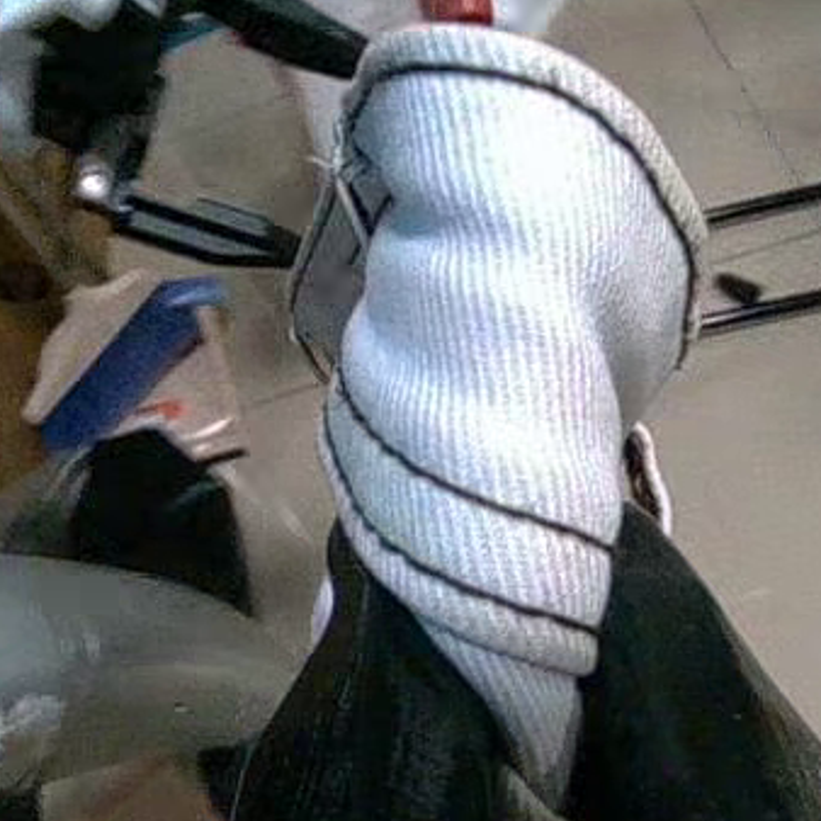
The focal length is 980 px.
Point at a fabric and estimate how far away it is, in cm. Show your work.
Location: (523, 314)
Endpoints: (466, 676), (536, 44)
Apparent span = sqrt((536 - 466)^2 + (676 - 44)^2) = 636 px
Actual span: about 4.3 cm
Distance = focal length * actual span / apparent span = 980 * 4.3 / 636 = 6.6 cm
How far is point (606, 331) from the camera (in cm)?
7.1
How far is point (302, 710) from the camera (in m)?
0.061
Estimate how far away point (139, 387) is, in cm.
120.6
